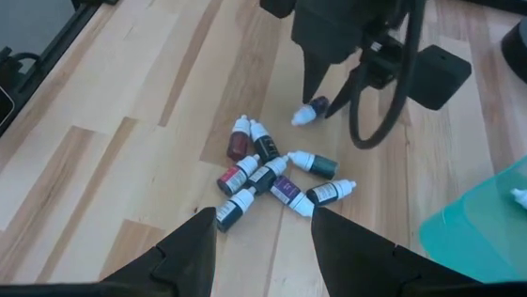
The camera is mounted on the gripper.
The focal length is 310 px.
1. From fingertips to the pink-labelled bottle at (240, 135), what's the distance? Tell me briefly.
The fingertips are 19.2cm from the pink-labelled bottle at (240, 135).
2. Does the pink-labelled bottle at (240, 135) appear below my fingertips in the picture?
No.
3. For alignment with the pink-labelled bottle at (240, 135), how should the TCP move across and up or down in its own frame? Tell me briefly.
The gripper should go 0.7cm left and 2.1cm down.
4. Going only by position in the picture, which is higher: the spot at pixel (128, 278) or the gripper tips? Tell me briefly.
The gripper tips are higher in the picture.
